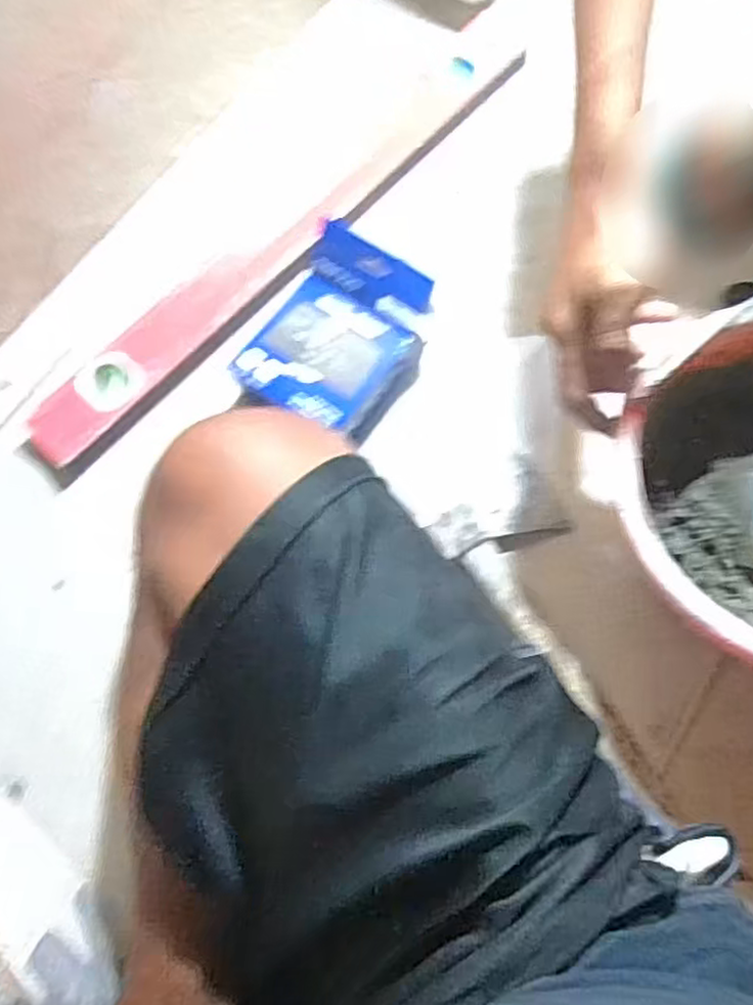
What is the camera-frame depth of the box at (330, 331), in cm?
59.2
